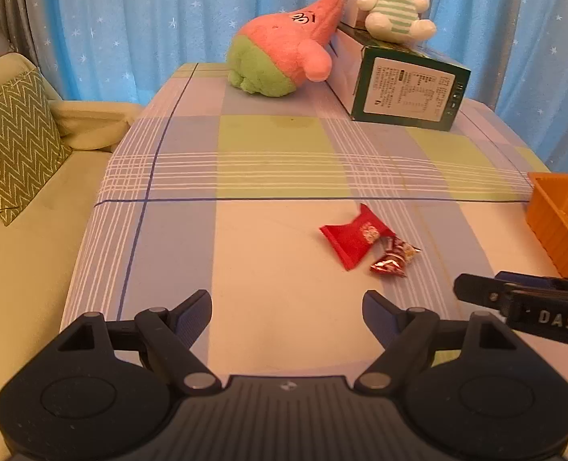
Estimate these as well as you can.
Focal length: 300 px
Where in the image do you see a smaller red foil-wrapped candy, and how far from the camera (in centimeters)?
(394, 260), 25.4 cm
Work out how far the pink-and-green plush at pixel (283, 56) is from point (275, 153).
About 17.1 cm.
